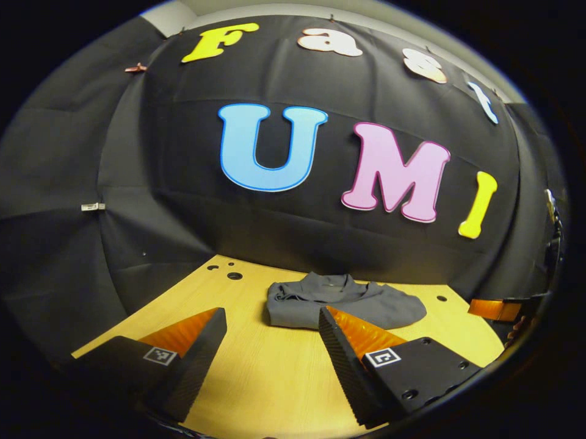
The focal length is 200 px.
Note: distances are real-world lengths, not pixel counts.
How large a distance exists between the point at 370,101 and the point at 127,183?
92.2 centimetres

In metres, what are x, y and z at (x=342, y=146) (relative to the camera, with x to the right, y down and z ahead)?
(0.151, -0.249, 0.537)

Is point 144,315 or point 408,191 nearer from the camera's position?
point 144,315

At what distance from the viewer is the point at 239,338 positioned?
0.358 metres

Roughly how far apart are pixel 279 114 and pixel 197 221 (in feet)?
1.736

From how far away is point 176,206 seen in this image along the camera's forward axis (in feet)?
2.193

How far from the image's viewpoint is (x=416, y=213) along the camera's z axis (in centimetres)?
56.6

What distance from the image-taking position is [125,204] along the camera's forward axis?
0.545 meters

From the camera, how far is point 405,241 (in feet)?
2.010

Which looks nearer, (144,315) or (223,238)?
(144,315)

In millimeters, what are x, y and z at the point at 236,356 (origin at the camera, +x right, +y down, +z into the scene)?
(-109, 327, 300)

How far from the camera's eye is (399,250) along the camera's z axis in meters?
0.633

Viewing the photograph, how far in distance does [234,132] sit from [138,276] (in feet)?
2.432

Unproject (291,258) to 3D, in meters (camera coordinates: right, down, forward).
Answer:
(-0.004, 0.167, 0.716)

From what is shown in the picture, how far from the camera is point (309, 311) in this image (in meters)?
0.435

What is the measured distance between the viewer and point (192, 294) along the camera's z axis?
1.609ft

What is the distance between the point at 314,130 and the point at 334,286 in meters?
0.594

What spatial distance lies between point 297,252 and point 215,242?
1.097 feet

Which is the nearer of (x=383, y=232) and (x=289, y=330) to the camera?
(x=289, y=330)

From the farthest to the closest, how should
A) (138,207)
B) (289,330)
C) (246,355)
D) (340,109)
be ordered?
(138,207), (340,109), (289,330), (246,355)

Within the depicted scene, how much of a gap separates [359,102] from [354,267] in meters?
0.650

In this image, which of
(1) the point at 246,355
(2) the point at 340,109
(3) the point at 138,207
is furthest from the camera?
(3) the point at 138,207

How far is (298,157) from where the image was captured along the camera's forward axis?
1.830 feet
